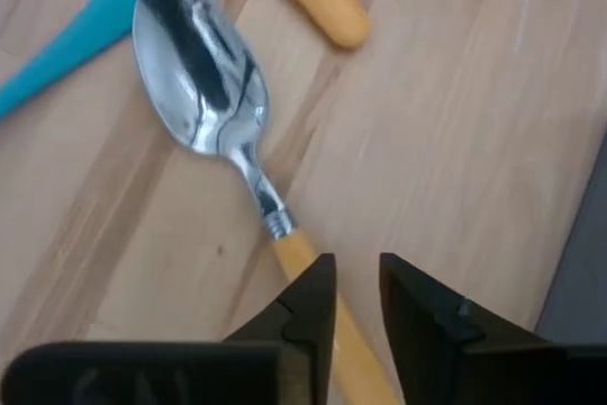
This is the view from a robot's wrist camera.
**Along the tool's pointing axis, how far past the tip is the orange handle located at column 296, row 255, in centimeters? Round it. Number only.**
3

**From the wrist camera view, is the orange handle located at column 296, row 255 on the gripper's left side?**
Yep.

